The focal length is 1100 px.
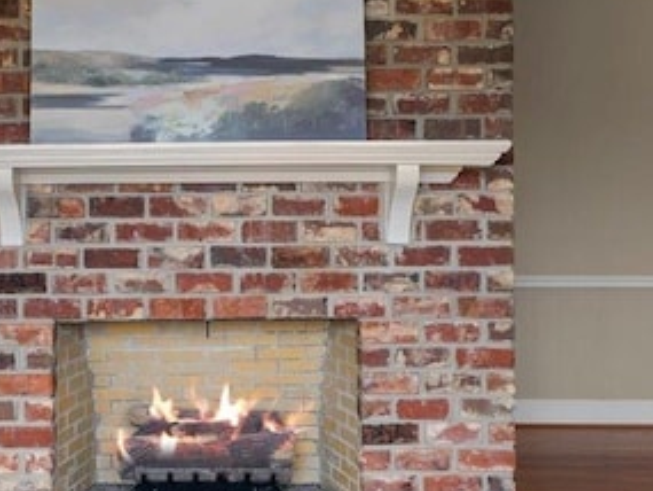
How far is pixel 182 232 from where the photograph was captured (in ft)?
11.4

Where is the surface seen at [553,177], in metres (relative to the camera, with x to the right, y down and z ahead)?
(1.20, -0.36, 6.03)

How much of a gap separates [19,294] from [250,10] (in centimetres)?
117

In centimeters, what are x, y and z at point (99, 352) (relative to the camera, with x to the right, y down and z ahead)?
(-81, 38, 386)

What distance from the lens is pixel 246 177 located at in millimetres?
3403

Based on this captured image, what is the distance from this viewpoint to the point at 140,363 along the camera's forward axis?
3886 mm

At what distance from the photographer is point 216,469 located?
386cm

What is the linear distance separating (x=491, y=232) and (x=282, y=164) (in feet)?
2.49

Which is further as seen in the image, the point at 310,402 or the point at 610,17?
the point at 610,17

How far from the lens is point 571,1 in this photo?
601 cm

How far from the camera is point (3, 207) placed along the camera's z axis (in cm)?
332

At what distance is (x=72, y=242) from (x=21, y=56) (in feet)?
2.02

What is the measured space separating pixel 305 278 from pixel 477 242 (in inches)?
22.2

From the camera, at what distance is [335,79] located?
11.4 ft

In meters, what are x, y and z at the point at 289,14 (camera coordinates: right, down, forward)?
(-0.12, -0.73, 3.48)

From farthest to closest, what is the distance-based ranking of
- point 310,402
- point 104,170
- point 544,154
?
1. point 544,154
2. point 310,402
3. point 104,170

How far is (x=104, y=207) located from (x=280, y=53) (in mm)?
742

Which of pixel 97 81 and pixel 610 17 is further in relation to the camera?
pixel 610 17

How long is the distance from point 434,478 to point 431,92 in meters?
1.23

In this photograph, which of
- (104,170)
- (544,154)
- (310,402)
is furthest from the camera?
(544,154)

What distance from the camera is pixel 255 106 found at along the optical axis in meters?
3.45

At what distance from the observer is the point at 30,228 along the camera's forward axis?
3.42 m

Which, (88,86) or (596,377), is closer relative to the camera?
(88,86)
